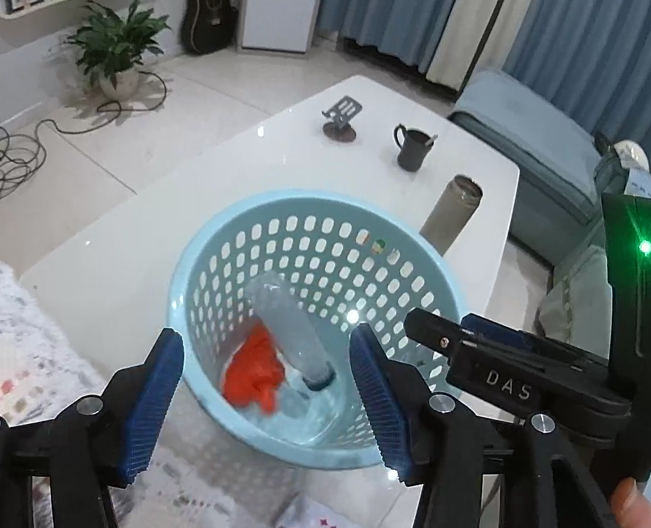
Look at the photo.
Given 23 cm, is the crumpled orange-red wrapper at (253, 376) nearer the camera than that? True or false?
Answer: false
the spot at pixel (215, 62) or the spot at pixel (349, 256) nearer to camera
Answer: spot at pixel (349, 256)
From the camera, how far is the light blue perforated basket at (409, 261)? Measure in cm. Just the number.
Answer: 39.2
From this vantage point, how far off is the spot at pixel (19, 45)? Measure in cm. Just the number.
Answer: 94.7
